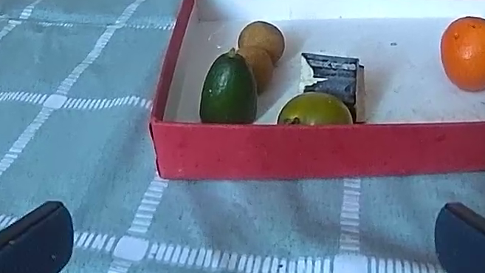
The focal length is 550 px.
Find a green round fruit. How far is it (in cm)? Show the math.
Pixel: (312, 106)
Edge pixels: (283, 108), (347, 108)
Apparent size = 347 - 283 = 64 px
Physical size: about 3.0 cm
Distance from the camera = focal length * physical size / apparent size = 550 * 3.0 / 64 = 25.8 cm
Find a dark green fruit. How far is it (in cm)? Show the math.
Pixel: (230, 89)
Edge pixels: (203, 86), (255, 86)
Apparent size = 255 - 203 = 52 px
Physical size: about 2.7 cm
Distance from the camera = focal length * physical size / apparent size = 550 * 2.7 / 52 = 28.6 cm
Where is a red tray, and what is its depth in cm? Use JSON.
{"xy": [325, 12], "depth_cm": 40.7}
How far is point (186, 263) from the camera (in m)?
0.21
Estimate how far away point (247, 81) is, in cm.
28.3
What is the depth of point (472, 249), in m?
0.11
